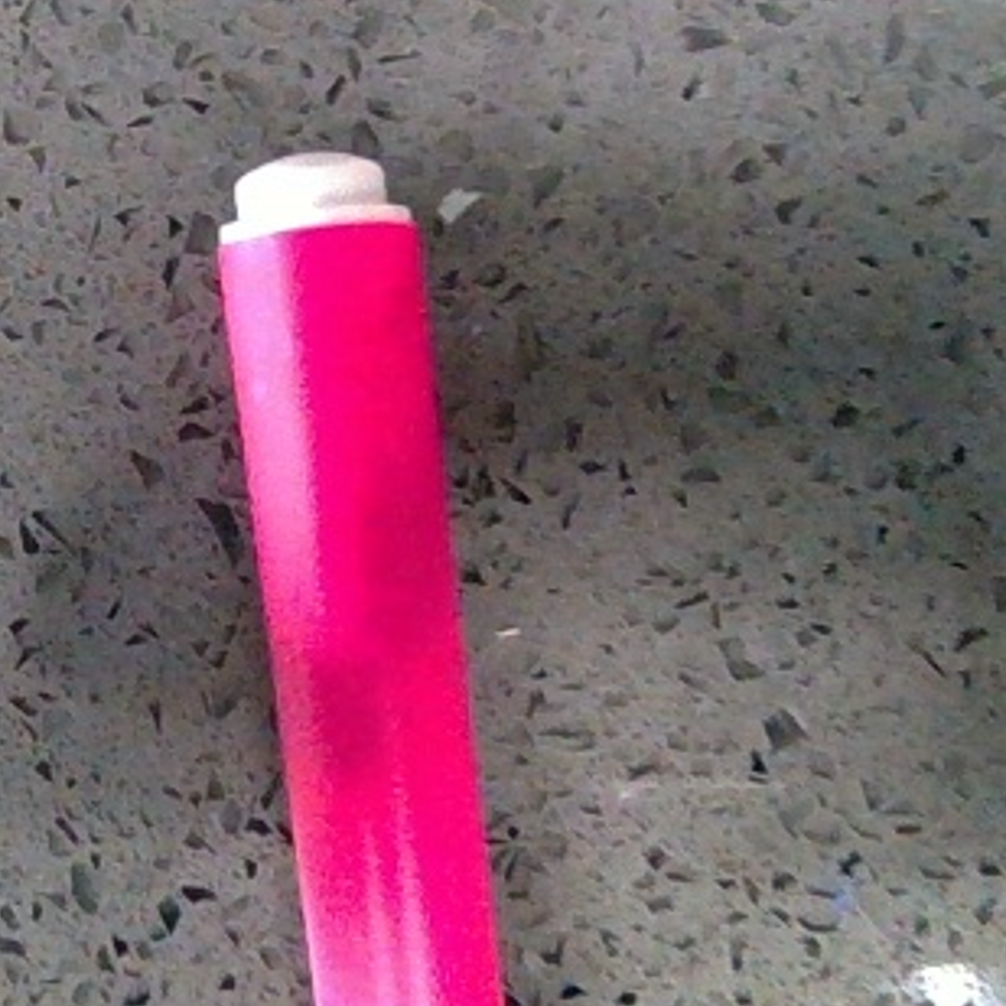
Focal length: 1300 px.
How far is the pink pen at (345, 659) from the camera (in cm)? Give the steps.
Real size ≈ 1.4 cm
Edge pixels: (274, 667), (461, 647)
Apparent size = √((461 − 274)² + (667 − 647)²) = 188 px
Distance from the camera = focal length × real size / apparent size = 1300 × 1.4 / 188 = 9.7 cm
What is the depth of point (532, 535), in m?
0.107
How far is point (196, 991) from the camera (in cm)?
11.0
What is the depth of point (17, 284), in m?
0.107
